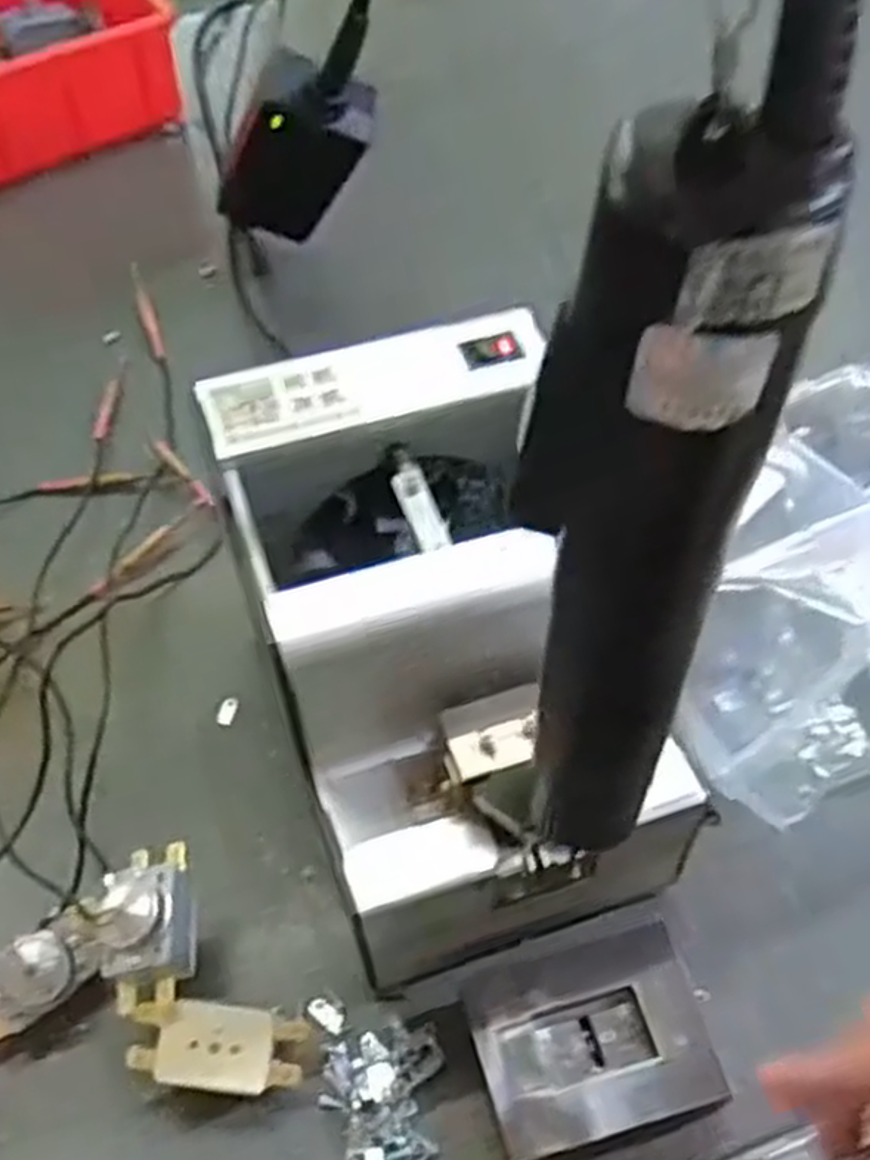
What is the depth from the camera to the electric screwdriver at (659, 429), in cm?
22.6
